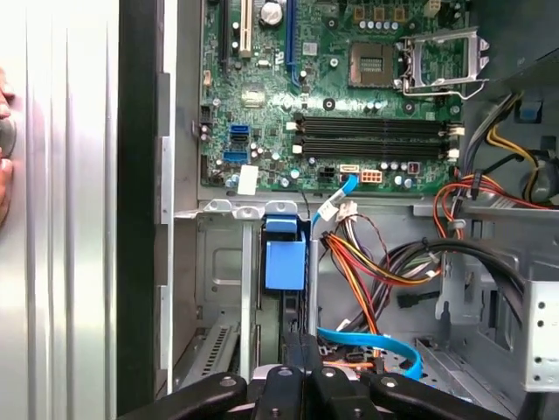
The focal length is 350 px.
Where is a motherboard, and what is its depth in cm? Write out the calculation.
Pixel: (306, 104)
Edge pixels: (201, 97), (458, 97)
Size in pixels = 458 - 201 = 257 px
Physical size ≈ 24.4 cm
Distance = focal length × physical size / size in pixels = 350 × 24.4 / 257 = 33.2 cm
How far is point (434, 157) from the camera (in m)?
0.323
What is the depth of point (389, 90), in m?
0.327
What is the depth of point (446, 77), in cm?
32.5
